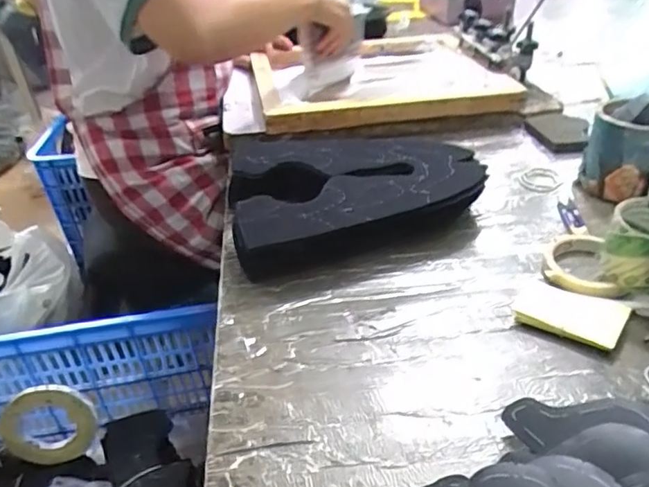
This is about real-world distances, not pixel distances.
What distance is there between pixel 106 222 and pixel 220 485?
0.84 meters

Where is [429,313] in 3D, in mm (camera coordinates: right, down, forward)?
(103, 69, 533)

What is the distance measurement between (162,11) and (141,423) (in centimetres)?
59.0

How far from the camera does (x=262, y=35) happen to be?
2.606ft

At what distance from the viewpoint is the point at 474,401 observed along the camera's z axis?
0.44 meters

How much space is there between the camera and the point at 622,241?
0.51 meters

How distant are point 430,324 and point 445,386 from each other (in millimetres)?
77

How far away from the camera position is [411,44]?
1.13 m

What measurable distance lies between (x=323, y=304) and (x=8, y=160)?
97.74 inches

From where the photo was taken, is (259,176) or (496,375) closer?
(496,375)

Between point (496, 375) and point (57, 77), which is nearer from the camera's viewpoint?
point (496, 375)

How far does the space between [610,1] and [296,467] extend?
1634 mm

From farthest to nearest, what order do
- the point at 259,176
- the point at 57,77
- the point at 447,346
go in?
the point at 57,77 → the point at 259,176 → the point at 447,346

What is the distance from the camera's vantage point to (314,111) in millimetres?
838

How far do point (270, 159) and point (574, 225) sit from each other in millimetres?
375

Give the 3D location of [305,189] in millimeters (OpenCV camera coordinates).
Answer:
(-21, -62, 634)

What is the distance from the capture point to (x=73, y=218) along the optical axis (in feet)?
4.70

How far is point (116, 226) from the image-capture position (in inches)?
44.28

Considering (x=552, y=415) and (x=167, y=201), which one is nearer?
(x=552, y=415)

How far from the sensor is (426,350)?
1.625ft

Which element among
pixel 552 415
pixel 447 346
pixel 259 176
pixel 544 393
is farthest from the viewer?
pixel 259 176

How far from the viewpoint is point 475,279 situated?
0.57 m

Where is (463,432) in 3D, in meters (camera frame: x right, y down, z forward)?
(0.109, 0.148, 0.418)
